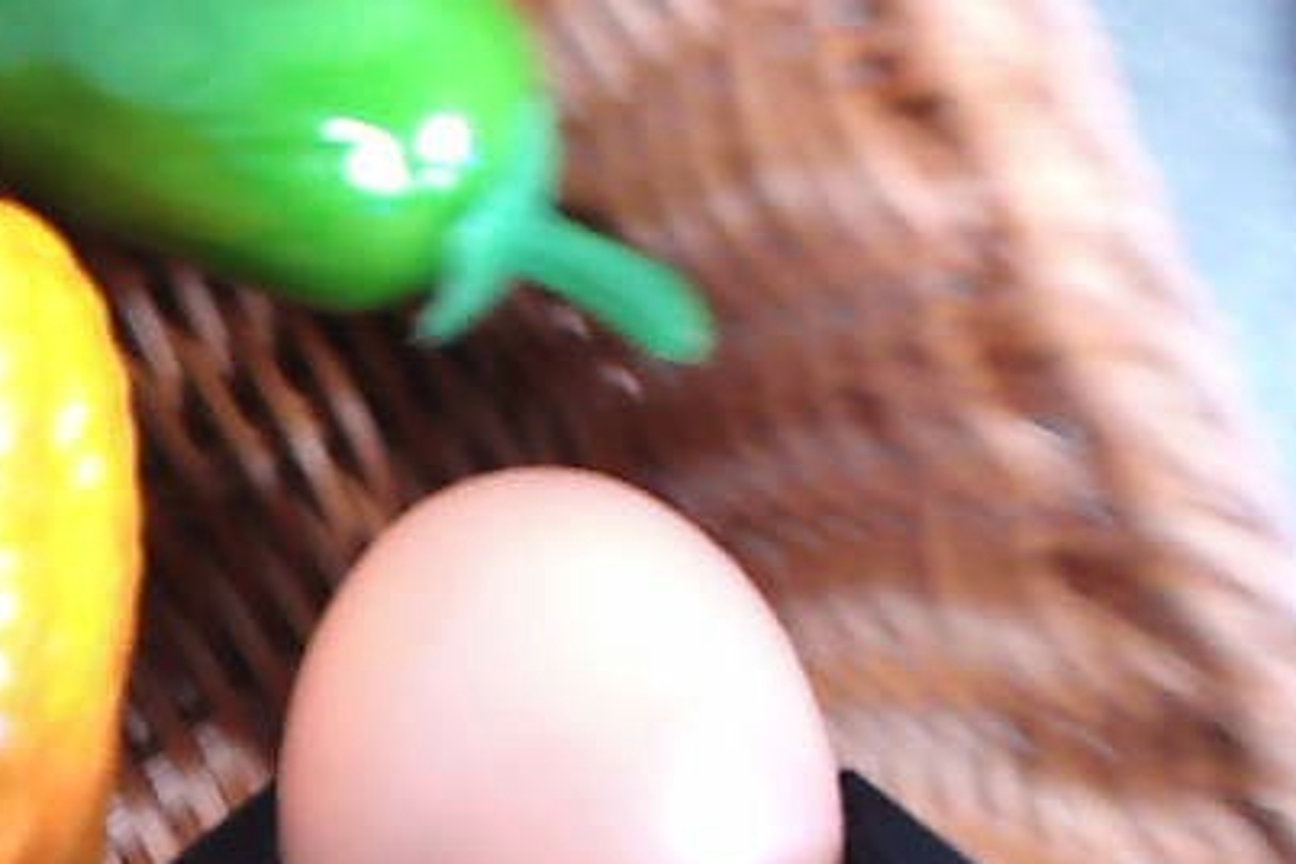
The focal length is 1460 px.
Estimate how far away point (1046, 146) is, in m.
0.11
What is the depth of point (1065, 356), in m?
0.11
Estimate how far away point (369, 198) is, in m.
0.11
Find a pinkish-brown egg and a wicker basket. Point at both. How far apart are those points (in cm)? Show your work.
Pinkish-brown egg: pixel (562, 778), depth ≈ 8.9 cm
Wicker basket: pixel (965, 433), depth ≈ 12.0 cm
Difference in the image plane ≈ 3.9 cm
Depth difference = 12.0 − 8.9 = 3.1 cm
Total distance = √(difference in the image plane² + depth difference²) = √(3.9² + 3.1²) = 5.0 cm
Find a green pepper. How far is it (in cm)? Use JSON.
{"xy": [153, 20], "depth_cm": 10.4}
